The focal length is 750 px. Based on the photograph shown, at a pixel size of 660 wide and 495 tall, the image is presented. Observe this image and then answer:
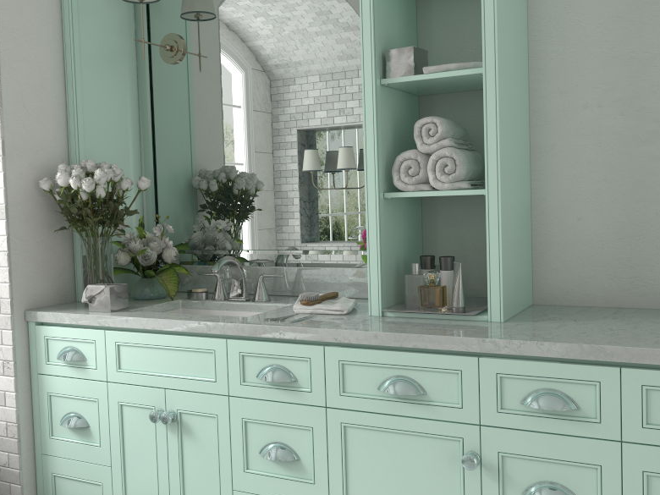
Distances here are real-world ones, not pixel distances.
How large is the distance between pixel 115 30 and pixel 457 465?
2.58m

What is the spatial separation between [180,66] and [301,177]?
0.87 m

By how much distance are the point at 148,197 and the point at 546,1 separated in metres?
2.09

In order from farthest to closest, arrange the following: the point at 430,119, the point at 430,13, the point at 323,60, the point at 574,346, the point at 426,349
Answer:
the point at 323,60, the point at 430,13, the point at 430,119, the point at 426,349, the point at 574,346

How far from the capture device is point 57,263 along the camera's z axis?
133 inches

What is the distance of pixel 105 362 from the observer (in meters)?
3.03

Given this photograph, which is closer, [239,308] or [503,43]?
[503,43]

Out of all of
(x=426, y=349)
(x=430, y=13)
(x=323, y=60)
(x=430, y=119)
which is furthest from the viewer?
(x=323, y=60)

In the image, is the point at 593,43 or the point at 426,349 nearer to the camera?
the point at 426,349

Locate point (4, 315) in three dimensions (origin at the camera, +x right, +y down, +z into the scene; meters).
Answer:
(-1.39, 0.29, 3.18)

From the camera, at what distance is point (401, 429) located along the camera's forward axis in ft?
8.00

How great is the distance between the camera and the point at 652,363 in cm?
207

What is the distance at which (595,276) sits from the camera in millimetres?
2817

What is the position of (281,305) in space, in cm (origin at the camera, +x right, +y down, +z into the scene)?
(-21, 25, 318)

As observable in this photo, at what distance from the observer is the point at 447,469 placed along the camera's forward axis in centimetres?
238

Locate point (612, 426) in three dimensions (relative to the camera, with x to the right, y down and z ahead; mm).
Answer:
(797, 504, 2133)

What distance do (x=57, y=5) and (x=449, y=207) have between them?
6.51 ft

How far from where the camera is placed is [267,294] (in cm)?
329

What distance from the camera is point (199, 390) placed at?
9.22 ft

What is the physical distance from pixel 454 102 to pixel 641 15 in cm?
74

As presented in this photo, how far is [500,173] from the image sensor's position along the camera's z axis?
2.51 meters

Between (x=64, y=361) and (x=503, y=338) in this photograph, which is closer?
(x=503, y=338)

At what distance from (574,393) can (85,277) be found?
2.09 m
